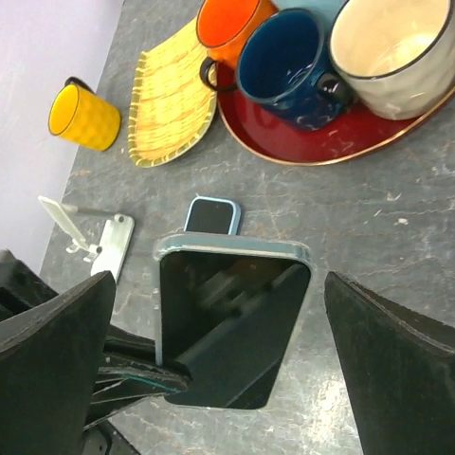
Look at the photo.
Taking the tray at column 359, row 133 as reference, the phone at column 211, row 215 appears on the left side in the photo.
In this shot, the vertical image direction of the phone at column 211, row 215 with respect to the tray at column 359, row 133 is down.
